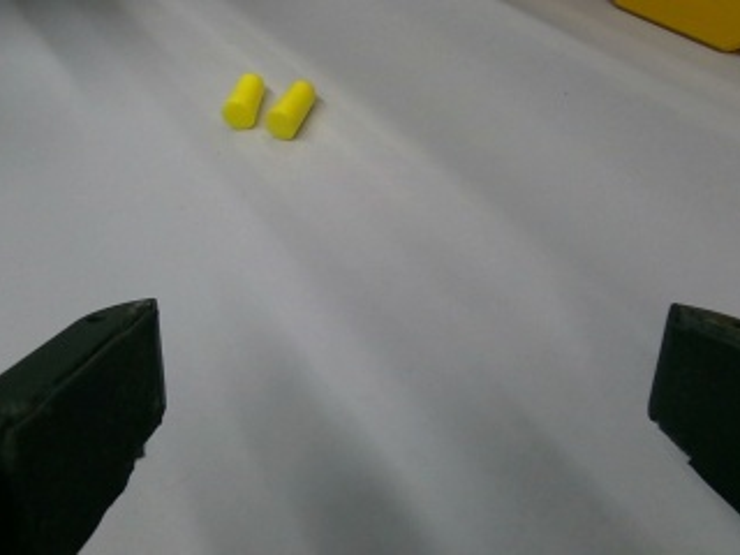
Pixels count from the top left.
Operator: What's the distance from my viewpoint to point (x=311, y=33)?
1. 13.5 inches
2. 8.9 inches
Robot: 2
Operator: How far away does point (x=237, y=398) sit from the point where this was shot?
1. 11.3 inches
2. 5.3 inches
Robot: 2
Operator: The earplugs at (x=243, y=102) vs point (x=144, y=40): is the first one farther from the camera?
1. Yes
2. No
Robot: 2
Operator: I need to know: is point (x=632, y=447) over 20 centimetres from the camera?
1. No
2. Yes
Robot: 1
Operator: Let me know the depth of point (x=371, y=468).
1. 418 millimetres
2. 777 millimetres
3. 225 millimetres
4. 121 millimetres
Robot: 4
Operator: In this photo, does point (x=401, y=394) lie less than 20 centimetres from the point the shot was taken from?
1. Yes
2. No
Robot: 1
